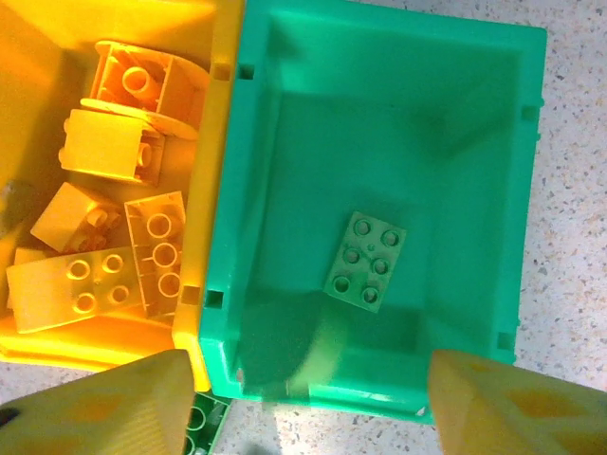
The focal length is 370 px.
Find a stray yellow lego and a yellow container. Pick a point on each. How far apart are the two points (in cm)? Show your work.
Stray yellow lego: at (119, 147), depth ≈ 18.9 cm
Yellow container: at (49, 37), depth ≈ 18.5 cm
Offset in the image plane ≈ 6.4 cm
Depth offset = 18.9 - 18.5 = 0.4 cm
Distance = √(offset in the image plane² + depth offset²) = √(6.4² + 0.4²) = 6.4 cm
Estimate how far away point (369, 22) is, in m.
0.14
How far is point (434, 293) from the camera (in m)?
0.20
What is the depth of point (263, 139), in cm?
17.4
